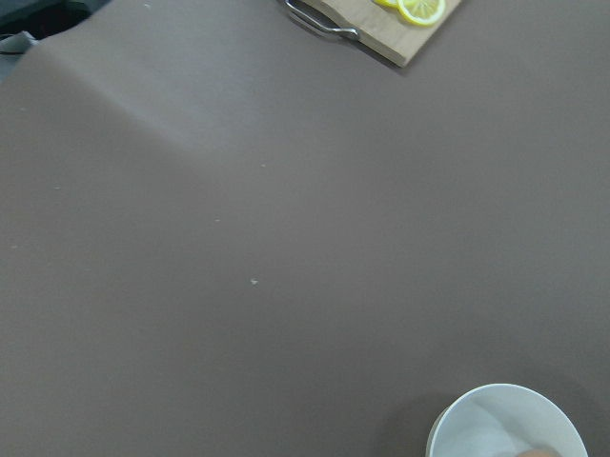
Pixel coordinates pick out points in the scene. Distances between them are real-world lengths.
A straight line from pixel column 231, row 431 to pixel column 284, row 290 would be 122 millimetres long.
A straight line from pixel column 416, row 49 to pixel column 608, row 443 would be 405 millimetres long.
A straight line from pixel column 560, row 44 to pixel column 364, row 291 would be 370 millimetres long.
Of the two, pixel column 231, row 431 and pixel column 560, row 44, the farther is pixel column 560, row 44.
Looking through the camera, pixel column 284, row 290 is about 394 millimetres away.
The camera is separated from pixel column 416, row 49 by 467 millimetres.
